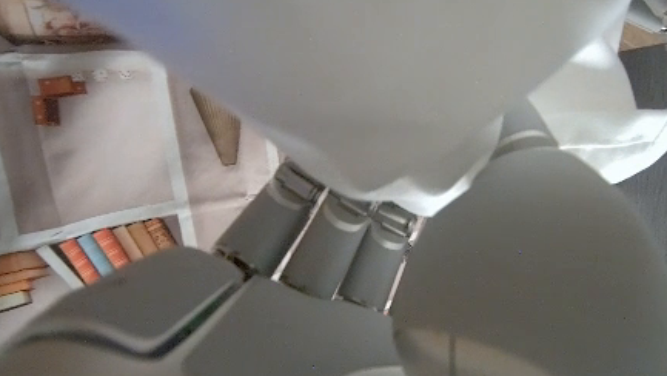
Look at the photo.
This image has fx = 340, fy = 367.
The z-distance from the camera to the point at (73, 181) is 52 cm.
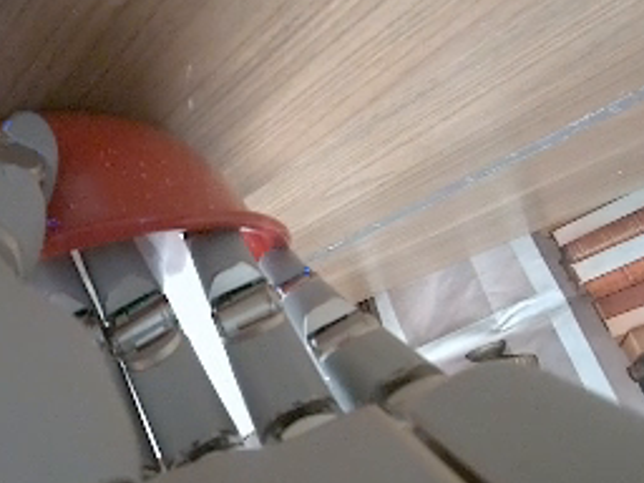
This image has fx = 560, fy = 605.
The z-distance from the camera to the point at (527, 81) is 29 cm.
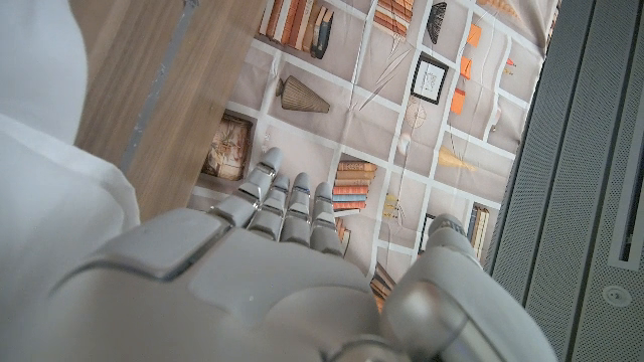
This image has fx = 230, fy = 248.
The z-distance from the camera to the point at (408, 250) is 64 cm.
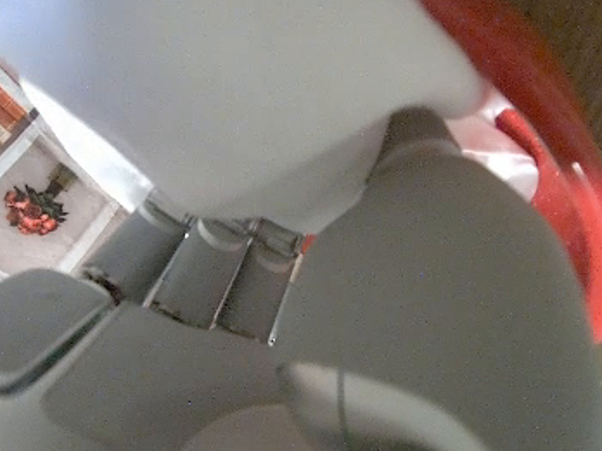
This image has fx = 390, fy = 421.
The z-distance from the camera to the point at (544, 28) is 13 cm.
